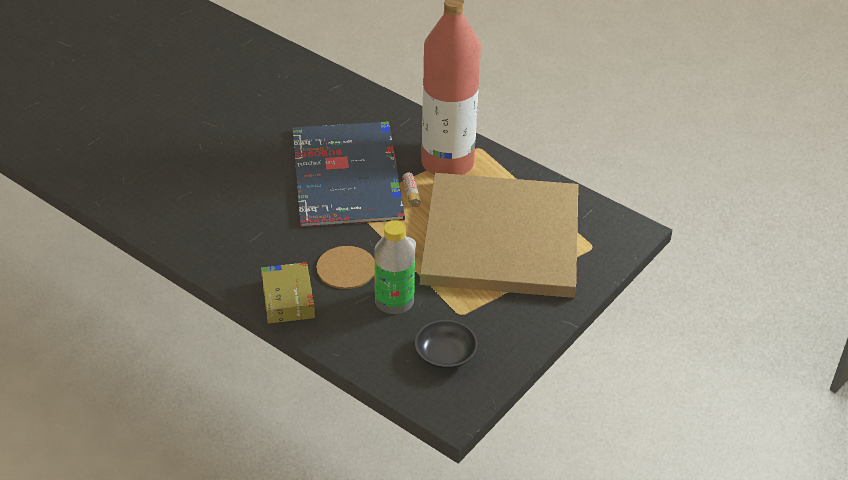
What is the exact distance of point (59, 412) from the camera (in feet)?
8.418

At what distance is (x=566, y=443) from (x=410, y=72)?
122.3 centimetres

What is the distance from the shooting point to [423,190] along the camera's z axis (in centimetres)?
214.9

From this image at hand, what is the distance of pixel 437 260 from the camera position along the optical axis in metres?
1.998

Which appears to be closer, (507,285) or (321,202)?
(507,285)

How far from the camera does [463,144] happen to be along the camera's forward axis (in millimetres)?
2134

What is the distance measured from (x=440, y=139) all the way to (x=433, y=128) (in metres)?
0.022

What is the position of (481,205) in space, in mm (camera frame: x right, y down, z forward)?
(91, -54, 2091)

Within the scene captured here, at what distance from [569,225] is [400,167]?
312mm

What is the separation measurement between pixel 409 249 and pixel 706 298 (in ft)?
3.705

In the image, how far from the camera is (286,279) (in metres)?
1.955

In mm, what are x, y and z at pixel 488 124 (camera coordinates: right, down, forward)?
(158, -282, 3241)

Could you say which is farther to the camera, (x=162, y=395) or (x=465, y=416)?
(x=162, y=395)

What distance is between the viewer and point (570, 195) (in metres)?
2.112

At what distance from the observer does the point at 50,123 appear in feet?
7.412

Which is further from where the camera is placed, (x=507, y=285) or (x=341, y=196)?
(x=341, y=196)

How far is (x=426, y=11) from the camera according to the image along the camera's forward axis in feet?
11.791

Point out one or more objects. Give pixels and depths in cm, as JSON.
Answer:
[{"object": "bowl", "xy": [446, 343], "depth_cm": 190.4}]
